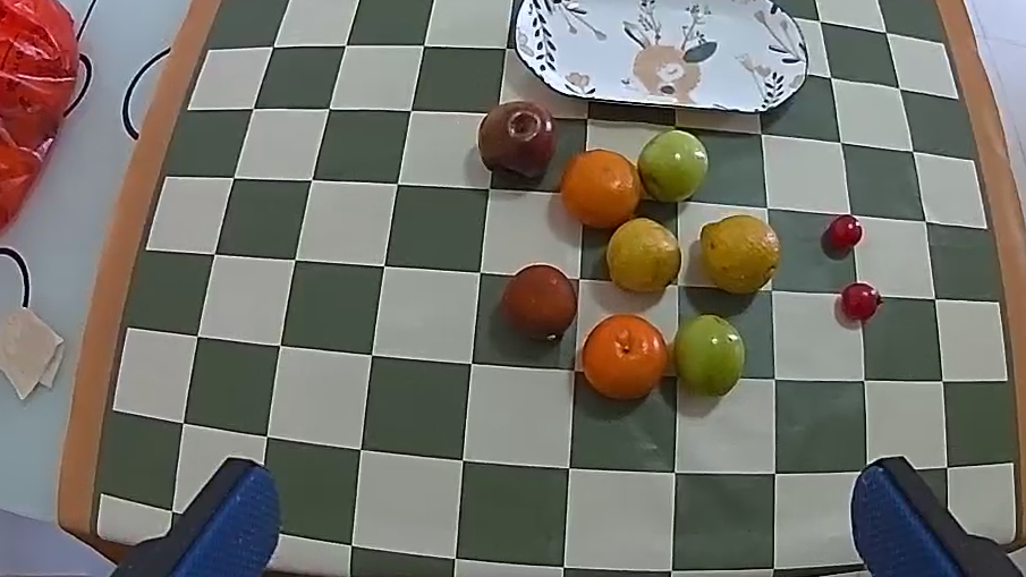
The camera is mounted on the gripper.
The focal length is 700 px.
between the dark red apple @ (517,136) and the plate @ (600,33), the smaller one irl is the dark red apple.
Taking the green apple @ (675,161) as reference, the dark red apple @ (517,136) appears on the left side in the photo.
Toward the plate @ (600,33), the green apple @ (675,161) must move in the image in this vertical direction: up.
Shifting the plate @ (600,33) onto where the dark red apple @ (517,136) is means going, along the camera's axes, 7.2 cm left, 12.0 cm down and 10.0 cm back.
